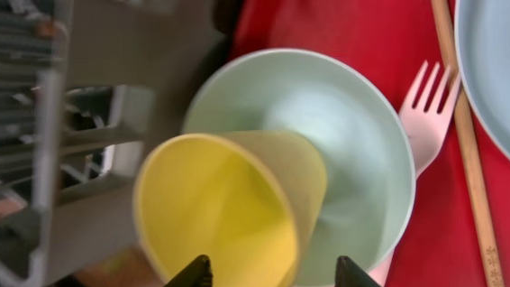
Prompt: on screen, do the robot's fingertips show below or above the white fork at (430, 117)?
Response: below

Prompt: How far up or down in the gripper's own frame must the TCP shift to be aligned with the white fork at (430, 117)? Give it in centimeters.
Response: up: 3.0

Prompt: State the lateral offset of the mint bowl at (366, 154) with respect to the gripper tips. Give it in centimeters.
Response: right: 5.2

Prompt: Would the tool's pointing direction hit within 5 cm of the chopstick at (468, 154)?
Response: no

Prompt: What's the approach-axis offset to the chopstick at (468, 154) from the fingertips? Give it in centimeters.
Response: 6.4

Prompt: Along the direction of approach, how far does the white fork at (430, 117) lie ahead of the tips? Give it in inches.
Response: 2.9

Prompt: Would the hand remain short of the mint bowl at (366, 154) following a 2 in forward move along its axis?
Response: yes

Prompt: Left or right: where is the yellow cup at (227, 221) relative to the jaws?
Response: left

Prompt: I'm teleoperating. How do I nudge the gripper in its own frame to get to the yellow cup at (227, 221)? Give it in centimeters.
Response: left: 2.4, down: 2.2 and forward: 5.6

